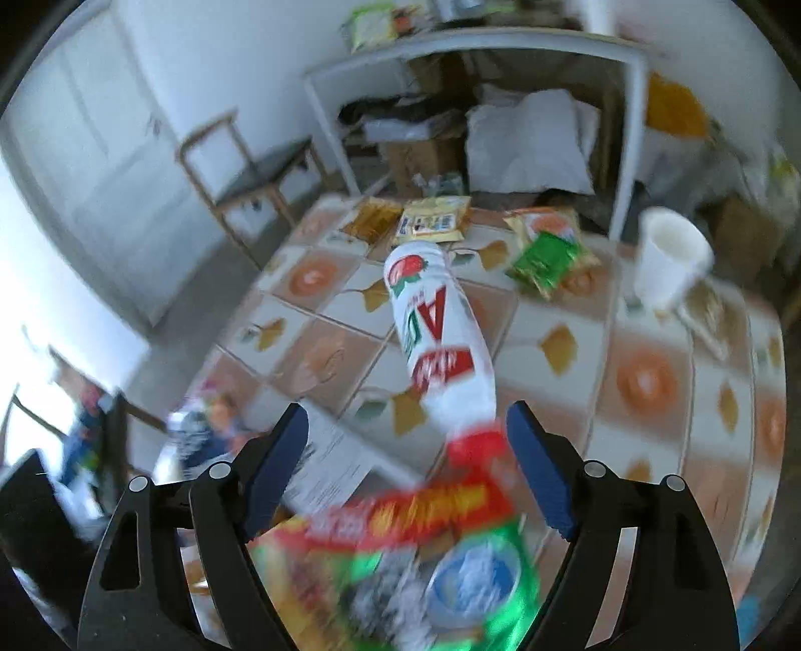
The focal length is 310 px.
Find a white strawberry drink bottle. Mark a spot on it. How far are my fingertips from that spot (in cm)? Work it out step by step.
Where the fingertips would meet: at (410, 412), depth ≈ 12.9 cm
White strawberry drink bottle: at (449, 360), depth ≈ 20.6 cm
Ahead = object depth − fingertip depth = 20.6 − 12.9 = 7.7 cm
Right of the fingertips ≈ 2.7 cm
Down from the fingertips ≈ -1.5 cm
Straight-line distance = √(ahead² + right² + down²) = √(7.7² + 2.7² + (-1.5)²) = 8.3 cm
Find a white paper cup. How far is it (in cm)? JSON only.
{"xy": [660, 279], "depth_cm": 19.7}
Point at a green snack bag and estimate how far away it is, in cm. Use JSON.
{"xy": [549, 256], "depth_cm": 27.5}
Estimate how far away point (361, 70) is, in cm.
111.4
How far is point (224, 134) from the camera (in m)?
1.041
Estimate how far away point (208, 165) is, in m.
1.088
